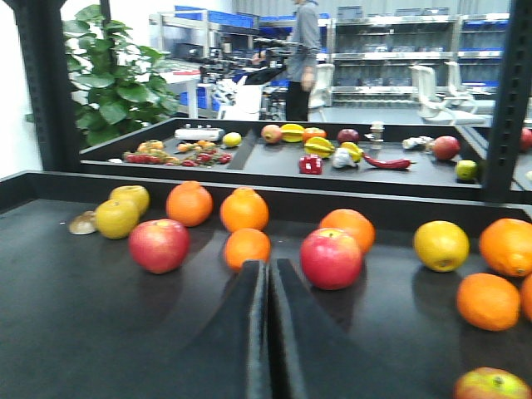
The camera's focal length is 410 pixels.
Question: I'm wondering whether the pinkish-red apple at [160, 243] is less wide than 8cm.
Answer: No.

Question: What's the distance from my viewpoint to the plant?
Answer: 235.5cm.

